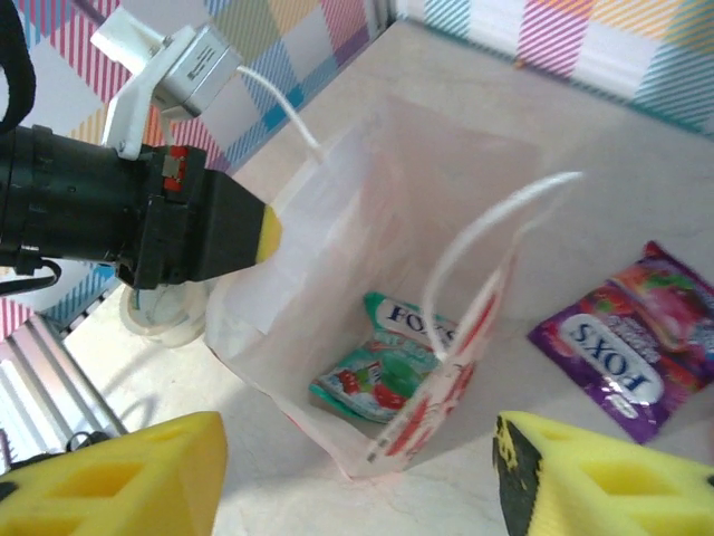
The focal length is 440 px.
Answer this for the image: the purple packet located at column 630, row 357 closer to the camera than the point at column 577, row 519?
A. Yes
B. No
B.

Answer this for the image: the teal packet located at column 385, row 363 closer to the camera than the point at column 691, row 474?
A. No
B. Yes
A.

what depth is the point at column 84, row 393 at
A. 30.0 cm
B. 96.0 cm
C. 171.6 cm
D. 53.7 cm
D.

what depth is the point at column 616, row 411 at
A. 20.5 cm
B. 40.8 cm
B.

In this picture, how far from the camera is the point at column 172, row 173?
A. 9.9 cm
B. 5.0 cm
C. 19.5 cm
C.

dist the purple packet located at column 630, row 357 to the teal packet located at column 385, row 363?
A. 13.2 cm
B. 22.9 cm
B.

